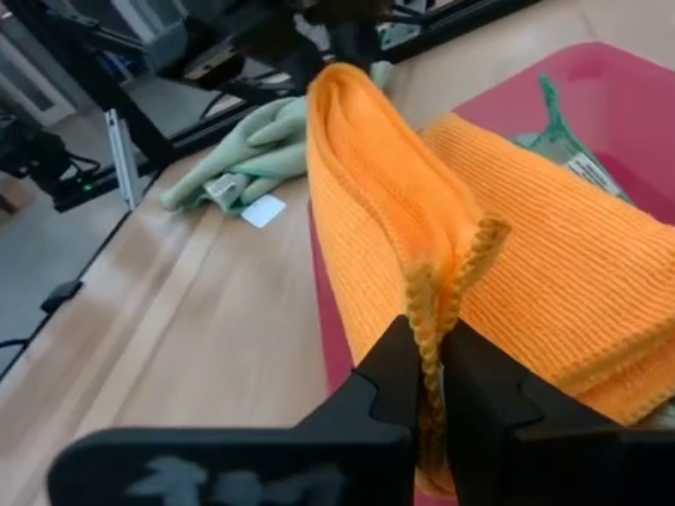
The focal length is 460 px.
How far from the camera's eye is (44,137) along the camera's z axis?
2.782ft

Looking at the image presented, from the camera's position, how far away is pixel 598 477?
0.036 meters

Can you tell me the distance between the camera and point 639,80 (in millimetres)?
216

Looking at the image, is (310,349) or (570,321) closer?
(570,321)

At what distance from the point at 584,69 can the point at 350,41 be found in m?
0.132

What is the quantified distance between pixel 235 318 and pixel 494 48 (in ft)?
1.218

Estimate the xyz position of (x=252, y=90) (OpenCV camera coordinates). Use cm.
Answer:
(-11.7, -22.7, 64.9)

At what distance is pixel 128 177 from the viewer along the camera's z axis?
687 millimetres

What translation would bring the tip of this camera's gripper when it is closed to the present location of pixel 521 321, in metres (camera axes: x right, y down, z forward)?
(0.031, 0.001, 0.017)

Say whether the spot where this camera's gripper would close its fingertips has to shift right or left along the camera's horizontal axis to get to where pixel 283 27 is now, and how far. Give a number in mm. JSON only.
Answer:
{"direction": "left", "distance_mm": 48}

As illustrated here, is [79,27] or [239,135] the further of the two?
[79,27]

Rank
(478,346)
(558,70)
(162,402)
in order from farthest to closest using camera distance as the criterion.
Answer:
1. (162,402)
2. (558,70)
3. (478,346)

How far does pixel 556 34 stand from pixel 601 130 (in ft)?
0.697

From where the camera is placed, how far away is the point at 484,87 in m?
0.412

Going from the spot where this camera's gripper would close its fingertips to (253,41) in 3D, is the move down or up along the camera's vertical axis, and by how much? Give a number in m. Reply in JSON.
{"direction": "up", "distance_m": 0.128}

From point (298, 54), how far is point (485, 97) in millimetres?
110

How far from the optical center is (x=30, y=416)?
41.2 centimetres

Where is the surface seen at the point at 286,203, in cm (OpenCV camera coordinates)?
(-4.8, -4.8, 44.8)

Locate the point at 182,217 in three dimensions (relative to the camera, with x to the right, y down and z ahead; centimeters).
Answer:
(-18.4, -4.3, 56.6)

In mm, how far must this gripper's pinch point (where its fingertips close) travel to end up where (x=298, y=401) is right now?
175

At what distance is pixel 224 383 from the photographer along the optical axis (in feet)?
1.017

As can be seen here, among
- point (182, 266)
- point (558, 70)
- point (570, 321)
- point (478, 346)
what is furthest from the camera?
point (182, 266)

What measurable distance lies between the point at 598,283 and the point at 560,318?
0.048 feet

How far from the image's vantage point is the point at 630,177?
0.796 ft

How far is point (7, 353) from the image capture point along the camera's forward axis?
52.3 centimetres
